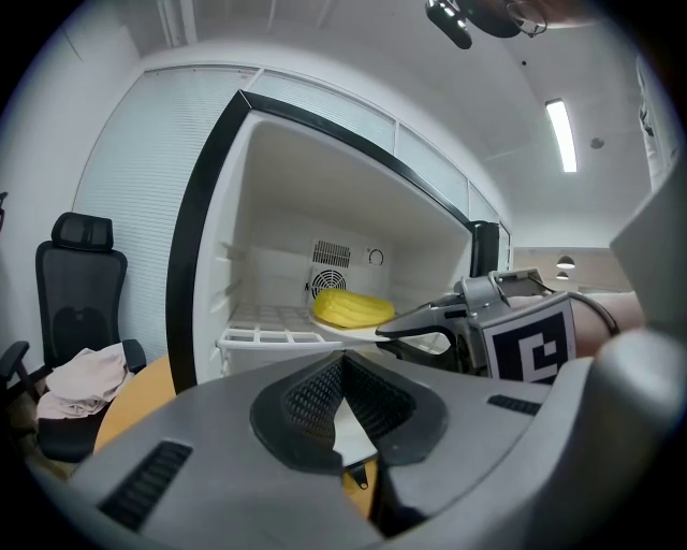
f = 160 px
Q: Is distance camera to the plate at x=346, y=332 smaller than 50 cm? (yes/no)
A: yes
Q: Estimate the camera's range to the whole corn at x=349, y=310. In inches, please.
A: About 7.8 in from the camera.
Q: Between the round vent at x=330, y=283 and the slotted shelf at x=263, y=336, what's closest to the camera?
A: That's the slotted shelf.
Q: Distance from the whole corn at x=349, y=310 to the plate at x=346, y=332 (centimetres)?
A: I get 2.7 cm.
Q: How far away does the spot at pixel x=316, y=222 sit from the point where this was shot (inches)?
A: The depth is 12.5 in.
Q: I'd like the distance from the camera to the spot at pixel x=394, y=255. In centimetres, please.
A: Maybe 41.3 cm.
